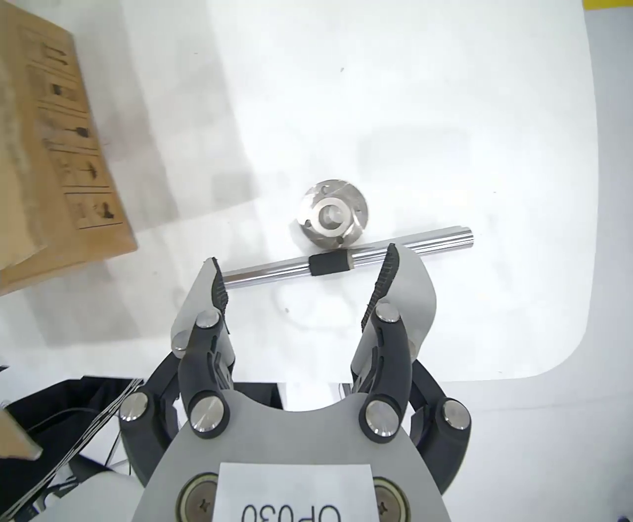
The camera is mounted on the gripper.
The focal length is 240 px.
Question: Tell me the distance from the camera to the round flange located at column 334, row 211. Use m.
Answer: 0.187

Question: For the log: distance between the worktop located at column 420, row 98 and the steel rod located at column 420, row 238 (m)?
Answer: 0.105

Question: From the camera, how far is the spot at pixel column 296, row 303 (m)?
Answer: 0.229

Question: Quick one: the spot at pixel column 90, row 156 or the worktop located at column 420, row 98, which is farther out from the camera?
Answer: spot at pixel column 90, row 156

